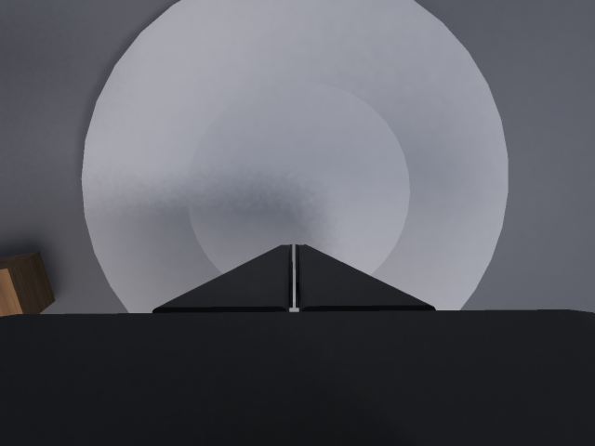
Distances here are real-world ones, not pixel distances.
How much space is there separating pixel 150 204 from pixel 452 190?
0.415ft

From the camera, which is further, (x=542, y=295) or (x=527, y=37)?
(x=542, y=295)

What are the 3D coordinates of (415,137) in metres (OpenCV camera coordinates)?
(0.049, -0.036, 0.166)

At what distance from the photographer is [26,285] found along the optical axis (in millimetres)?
161

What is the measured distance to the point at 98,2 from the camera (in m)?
0.152

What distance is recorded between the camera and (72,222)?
0.171 meters

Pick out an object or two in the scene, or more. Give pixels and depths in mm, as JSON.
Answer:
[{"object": "plate", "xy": [295, 149], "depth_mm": 166}, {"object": "block", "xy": [24, 284], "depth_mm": 160}]

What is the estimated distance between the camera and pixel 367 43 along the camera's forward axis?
5.96 inches

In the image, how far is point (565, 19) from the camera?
0.542 feet

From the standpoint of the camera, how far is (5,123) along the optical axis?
0.525 feet

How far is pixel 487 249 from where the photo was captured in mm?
170

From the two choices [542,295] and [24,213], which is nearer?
[24,213]

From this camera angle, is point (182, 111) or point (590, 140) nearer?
point (182, 111)

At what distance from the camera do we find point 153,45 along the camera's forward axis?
14.3 cm

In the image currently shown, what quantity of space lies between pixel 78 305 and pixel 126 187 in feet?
0.214

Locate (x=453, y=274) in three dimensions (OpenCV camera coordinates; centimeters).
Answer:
(6.9, 2.3, 17.4)

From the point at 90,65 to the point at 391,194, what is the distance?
5.31 inches

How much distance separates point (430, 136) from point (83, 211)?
0.151 meters
